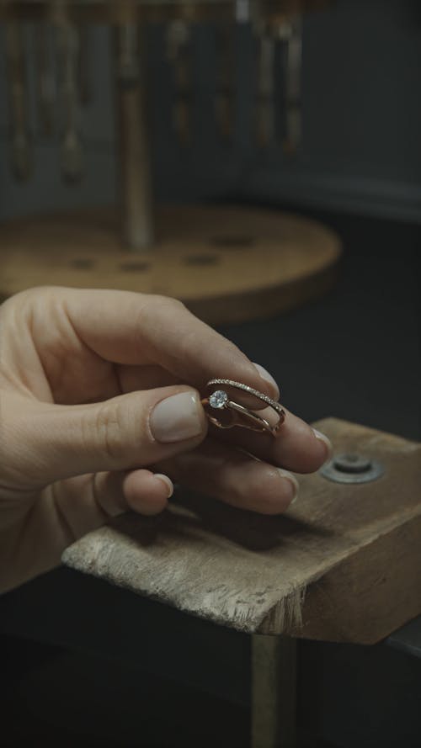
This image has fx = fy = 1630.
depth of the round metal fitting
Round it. 21 inches
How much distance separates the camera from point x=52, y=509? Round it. 22 inches
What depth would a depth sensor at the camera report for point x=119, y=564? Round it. 19 inches
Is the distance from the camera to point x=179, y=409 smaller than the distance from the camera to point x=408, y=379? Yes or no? Yes
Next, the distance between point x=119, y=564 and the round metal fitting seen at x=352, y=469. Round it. 4 inches
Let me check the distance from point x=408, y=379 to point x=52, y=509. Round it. 7 inches
